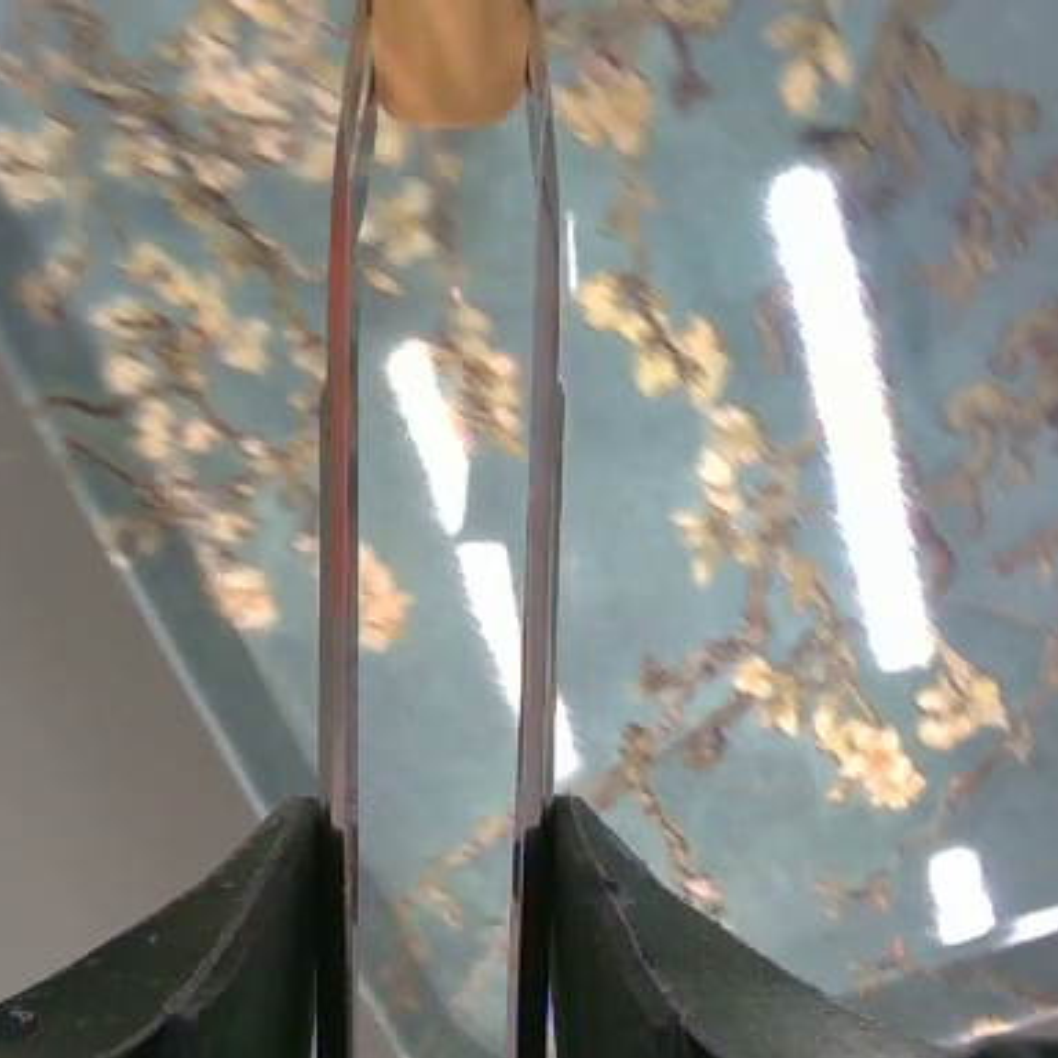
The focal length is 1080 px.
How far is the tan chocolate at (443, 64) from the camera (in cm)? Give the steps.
Physical size ~ 2.1 cm
Opposite edges: (376, 64), (527, 64)
Size in pixels = 527 - 376 = 151 px
Distance from the camera = focal length * physical size / size in pixels = 1080 * 2.1 / 151 = 15.0 cm
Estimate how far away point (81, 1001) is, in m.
0.079
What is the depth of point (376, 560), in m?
0.248
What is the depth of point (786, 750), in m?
0.256
